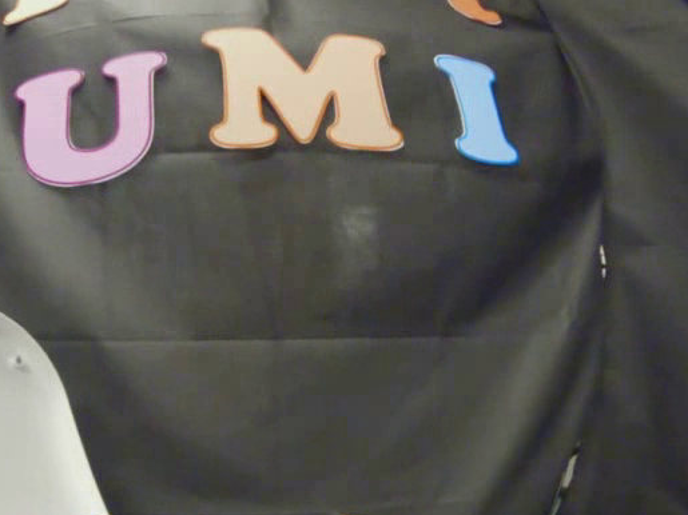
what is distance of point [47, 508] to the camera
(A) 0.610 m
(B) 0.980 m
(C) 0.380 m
(C) 0.380 m
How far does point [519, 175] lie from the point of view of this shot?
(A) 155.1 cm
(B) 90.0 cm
(B) 90.0 cm
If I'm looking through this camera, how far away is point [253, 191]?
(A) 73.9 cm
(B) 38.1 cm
(A) 73.9 cm
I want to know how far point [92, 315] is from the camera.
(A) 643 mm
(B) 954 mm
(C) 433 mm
(A) 643 mm
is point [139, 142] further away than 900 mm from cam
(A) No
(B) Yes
(A) No
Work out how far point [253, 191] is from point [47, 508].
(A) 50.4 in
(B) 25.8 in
(B) 25.8 in
